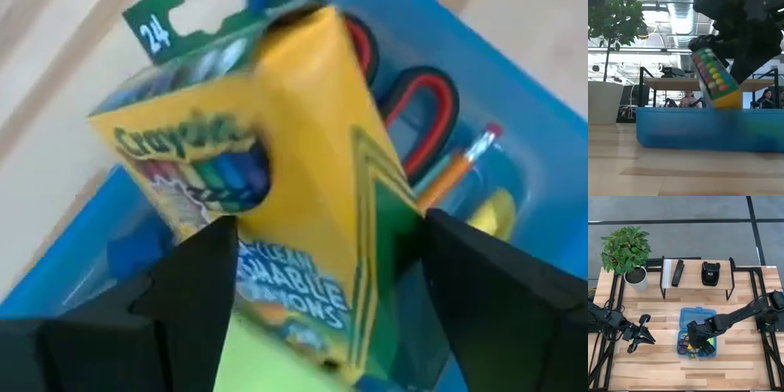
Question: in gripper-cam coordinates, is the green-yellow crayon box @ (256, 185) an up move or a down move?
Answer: That's a move up.

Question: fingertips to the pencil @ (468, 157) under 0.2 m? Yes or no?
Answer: yes

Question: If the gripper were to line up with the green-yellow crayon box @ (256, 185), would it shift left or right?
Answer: I'm going with left.

